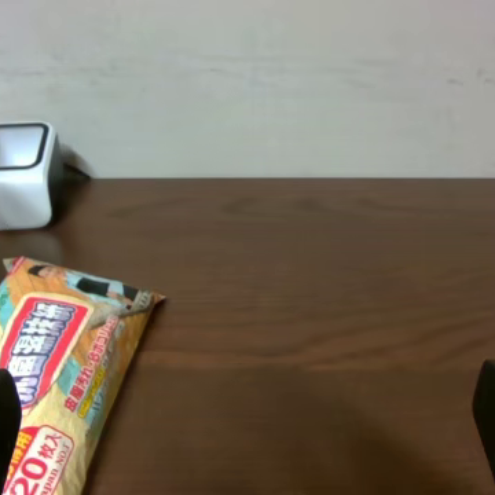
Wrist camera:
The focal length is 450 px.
Quick sanity check: is the packet at <55, 330> closer than 100 millimetres to the end effector tips? Return a boolean. Answer: false
You're trying to reach the white barcode scanner. Move left or right? Answer: left
How far is the white barcode scanner in front of your fingers, counting only the direction they point? I need it in mm. Just the number. Answer: 374
